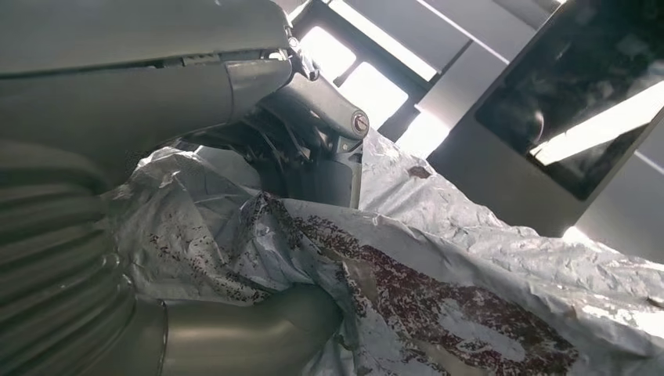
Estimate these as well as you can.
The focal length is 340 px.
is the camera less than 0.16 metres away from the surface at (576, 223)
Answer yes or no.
no
